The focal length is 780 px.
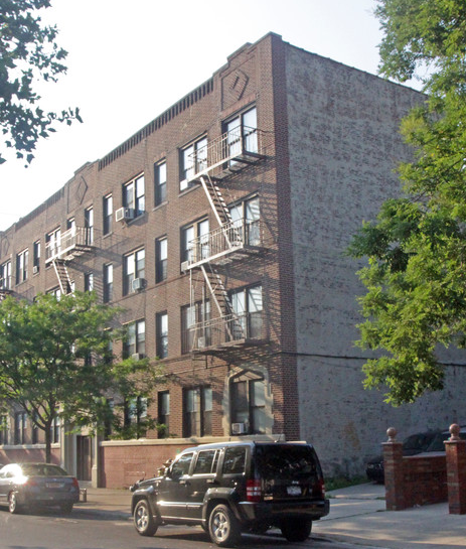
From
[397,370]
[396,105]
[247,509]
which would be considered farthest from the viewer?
[396,105]

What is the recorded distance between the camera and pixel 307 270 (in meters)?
24.6

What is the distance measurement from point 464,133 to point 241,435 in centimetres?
1451

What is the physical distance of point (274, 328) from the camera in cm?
2381

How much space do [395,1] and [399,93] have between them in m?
13.8

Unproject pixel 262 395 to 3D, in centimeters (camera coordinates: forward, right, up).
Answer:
(2415, 89, -370)

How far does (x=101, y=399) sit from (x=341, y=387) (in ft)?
26.5

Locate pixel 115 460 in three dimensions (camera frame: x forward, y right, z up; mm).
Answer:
(31137, -4659, -7362)

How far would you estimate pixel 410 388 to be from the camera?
1492 centimetres

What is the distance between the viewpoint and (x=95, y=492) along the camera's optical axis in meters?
29.6

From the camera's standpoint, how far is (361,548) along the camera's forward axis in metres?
12.8

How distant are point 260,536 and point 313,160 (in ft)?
46.1

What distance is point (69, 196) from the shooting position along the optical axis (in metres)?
38.1

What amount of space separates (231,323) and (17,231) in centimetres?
2409

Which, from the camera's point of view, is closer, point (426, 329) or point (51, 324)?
point (426, 329)

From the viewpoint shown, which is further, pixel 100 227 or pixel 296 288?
pixel 100 227

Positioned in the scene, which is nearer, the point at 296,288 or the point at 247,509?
the point at 247,509

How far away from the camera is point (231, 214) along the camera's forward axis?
26205mm

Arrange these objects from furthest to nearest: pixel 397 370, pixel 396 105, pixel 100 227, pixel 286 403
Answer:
pixel 100 227
pixel 396 105
pixel 286 403
pixel 397 370

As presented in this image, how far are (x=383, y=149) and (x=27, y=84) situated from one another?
16.0 metres

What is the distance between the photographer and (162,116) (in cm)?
3068

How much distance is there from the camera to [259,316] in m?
24.5

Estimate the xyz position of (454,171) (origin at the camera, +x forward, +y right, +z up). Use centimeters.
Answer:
(1254, 353, 164)
